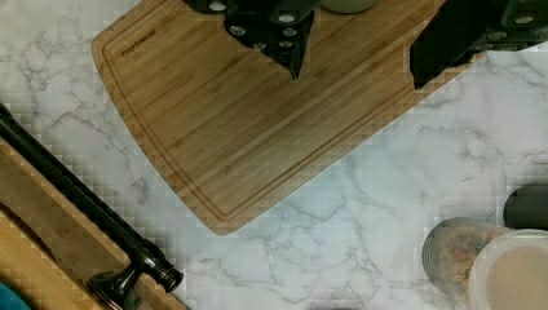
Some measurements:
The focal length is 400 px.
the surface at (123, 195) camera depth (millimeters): 496
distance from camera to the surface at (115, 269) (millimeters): 445
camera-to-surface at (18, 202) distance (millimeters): 405
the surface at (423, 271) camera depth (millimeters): 475
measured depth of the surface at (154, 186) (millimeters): 495
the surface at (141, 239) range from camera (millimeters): 407
